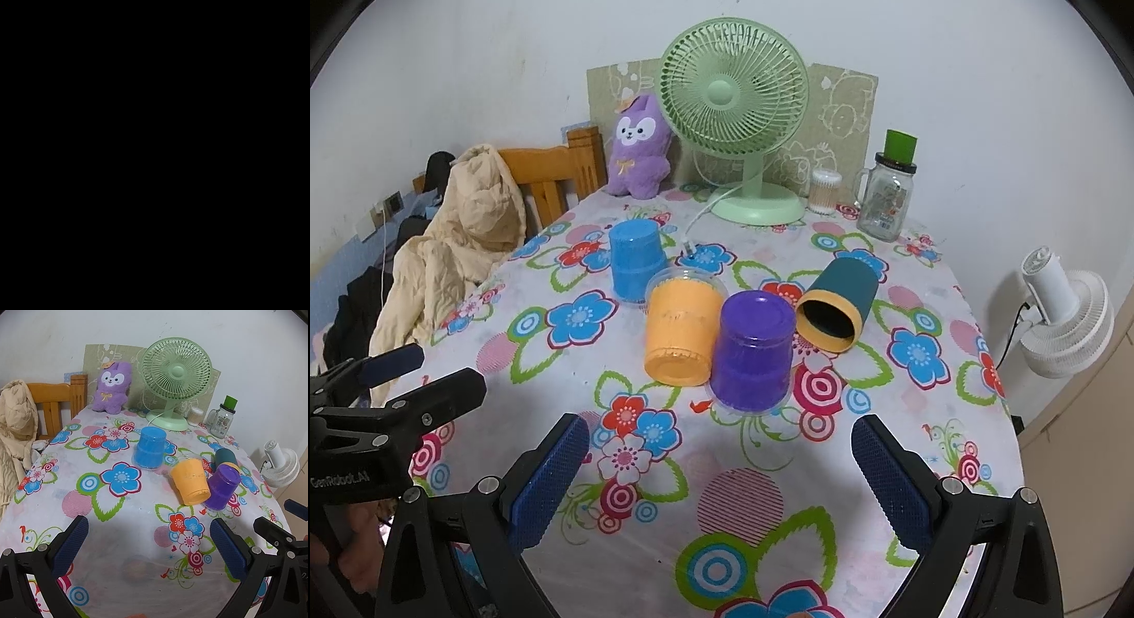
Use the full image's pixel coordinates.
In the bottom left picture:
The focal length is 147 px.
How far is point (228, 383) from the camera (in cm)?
51.8
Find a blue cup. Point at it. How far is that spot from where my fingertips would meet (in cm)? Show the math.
Where the fingertips would meet: at (147, 512), depth: about 13.1 cm
Blue cup: at (150, 447), depth: about 29.6 cm
Forward = object depth - fingertip depth = 29.6 - 13.1 = 16.5 cm
Right of the fingertips: about 0.5 cm
Down from the fingertips: about -8.9 cm
Straight-line distance = sqrt(forward^2 + right^2 + down^2) = sqrt(16.5^2 + 0.5^2 + (-8.9)^2) = 18.8 cm
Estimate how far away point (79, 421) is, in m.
0.447
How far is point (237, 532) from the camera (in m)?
0.245
